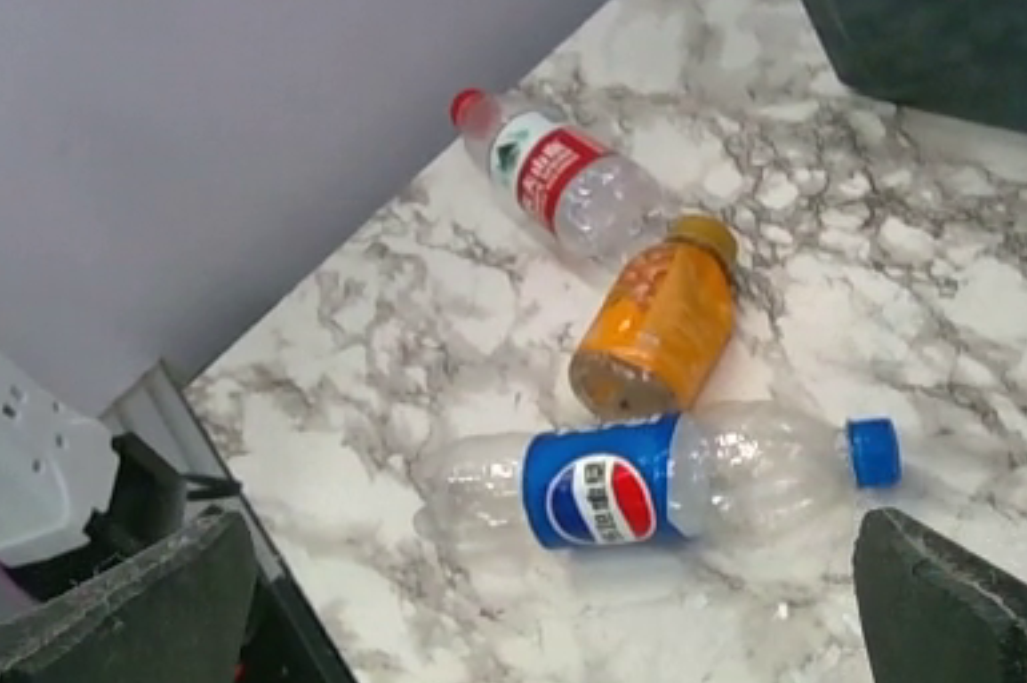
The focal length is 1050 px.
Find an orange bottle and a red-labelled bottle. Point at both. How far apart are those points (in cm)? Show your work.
Orange bottle: pixel (657, 318), depth ≈ 51.7 cm
Red-labelled bottle: pixel (561, 180), depth ≈ 61.4 cm
Gap in the image plane ≈ 10.2 cm
Depth gap = 61.4 - 51.7 = 9.7 cm
Total distance = sqrt(gap in the image plane^2 + depth gap^2) = sqrt(10.2^2 + 9.7^2) = 14.1 cm
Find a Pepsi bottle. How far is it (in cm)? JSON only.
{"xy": [676, 478], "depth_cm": 46.7}
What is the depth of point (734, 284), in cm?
58.7
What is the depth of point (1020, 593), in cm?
10.7
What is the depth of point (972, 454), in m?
0.46
